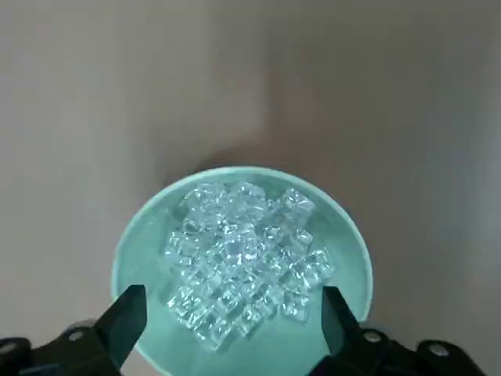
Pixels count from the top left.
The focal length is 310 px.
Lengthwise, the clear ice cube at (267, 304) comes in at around 21 millimeters.
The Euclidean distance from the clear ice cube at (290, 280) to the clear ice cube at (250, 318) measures 37 millimeters.
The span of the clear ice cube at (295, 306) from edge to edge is 17 millimeters.
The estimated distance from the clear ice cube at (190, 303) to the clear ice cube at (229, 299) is 26 millimeters.
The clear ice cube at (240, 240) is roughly 20 millimeters across.
